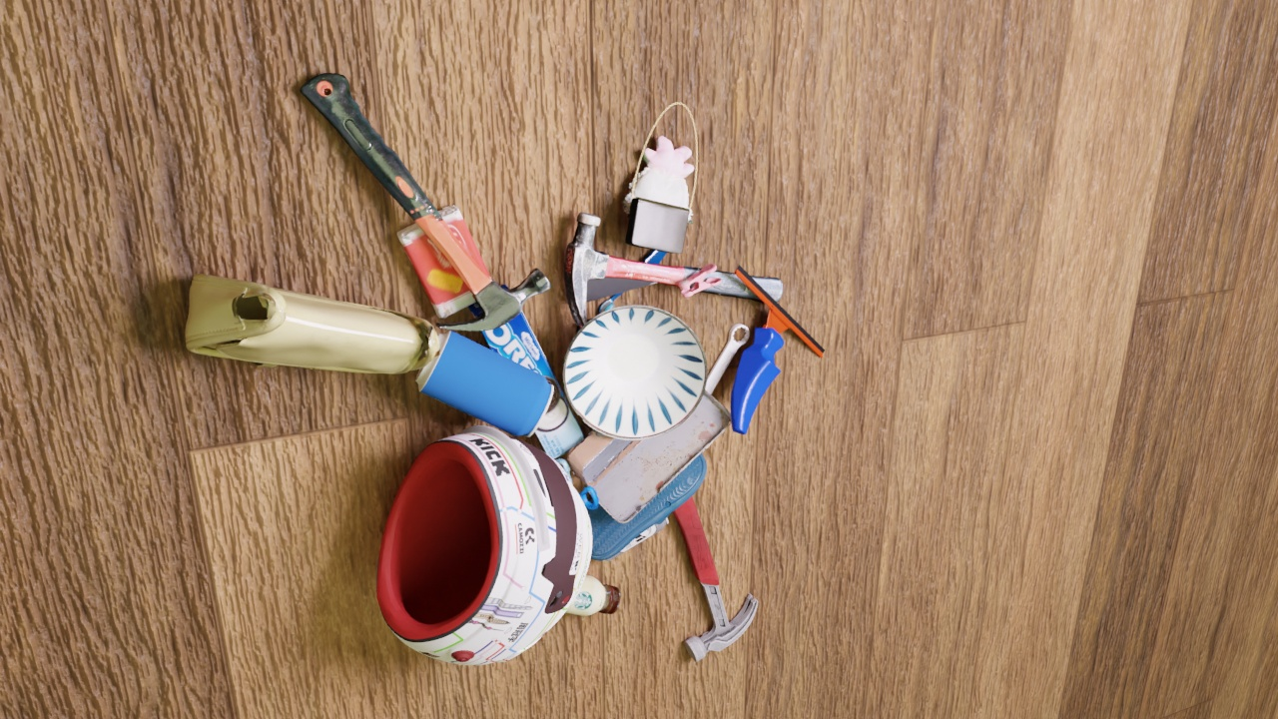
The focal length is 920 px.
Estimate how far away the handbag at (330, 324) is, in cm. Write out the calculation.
Edge pixels: (187, 312), (435, 353)
True size ≈ 26.8 cm
Size in pixels = sqrt((435 - 187)^2 + (353 - 312)^2) = 251 px
Depth = focal length * true size / size in pixels = 920 * 26.8 / 251 = 98.2 cm
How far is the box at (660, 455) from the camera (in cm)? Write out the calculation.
Edge pixels: (597, 504), (711, 396)
True size ≈ 20.7 cm
Size in pixels = sqrt((711 - 597)^2 + (504 - 396)^2) = 157 px
Depth = focal length * true size / size in pixels = 920 * 20.7 / 157 = 121.3 cm
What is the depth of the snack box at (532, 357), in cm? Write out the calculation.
Edge pixels: (502, 324), (568, 452)
True size ≈ 18.1 cm
Size in pixels = sqrt((568 - 502)^2 + (452 - 324)^2) = 144 px
Depth = focal length * true size / size in pixels = 920 * 18.1 / 144 = 115.6 cm
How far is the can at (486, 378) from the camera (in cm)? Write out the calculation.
Edge pixels: (432, 360), (544, 413)
True size ≈ 14.4 cm
Size in pixels = sqrt((544 - 432)^2 + (413 - 360)^2) = 124 px
Depth = focal length * true size / size in pixels = 920 * 14.4 / 124 = 106.8 cm
